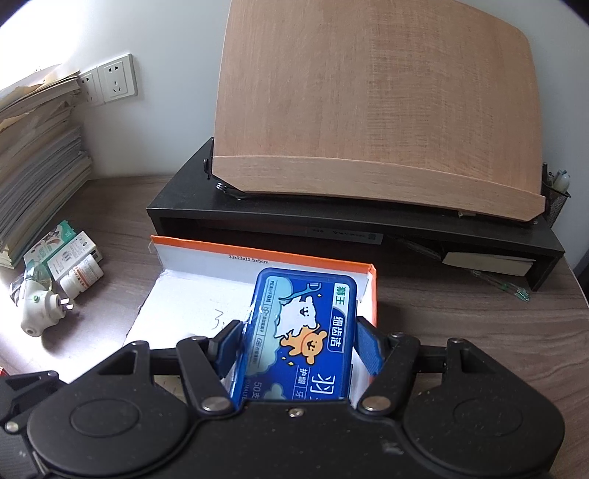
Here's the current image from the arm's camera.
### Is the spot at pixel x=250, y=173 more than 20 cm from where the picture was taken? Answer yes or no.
yes

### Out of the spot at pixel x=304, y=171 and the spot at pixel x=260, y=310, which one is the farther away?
the spot at pixel x=304, y=171

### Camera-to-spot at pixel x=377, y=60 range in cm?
22.0 cm

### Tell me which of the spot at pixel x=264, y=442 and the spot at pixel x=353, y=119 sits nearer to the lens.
the spot at pixel x=264, y=442

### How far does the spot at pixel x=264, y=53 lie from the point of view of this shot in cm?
22.8 cm

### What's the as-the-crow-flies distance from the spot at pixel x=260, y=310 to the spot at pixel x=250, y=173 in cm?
15.9 cm

